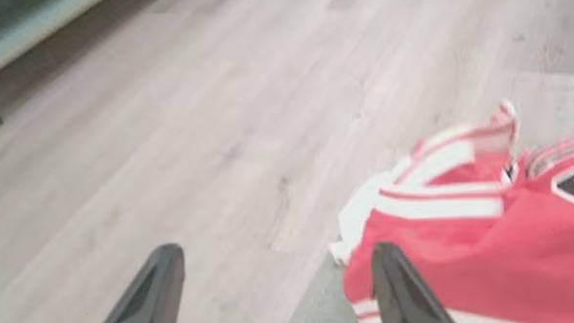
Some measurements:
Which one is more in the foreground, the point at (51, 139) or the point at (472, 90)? The point at (472, 90)
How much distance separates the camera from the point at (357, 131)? 3.4 ft
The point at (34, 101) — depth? 5.0 ft
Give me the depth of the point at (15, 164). 4.1 ft
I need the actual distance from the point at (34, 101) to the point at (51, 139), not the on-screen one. 1.0 ft
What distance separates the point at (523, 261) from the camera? 0.7 ft
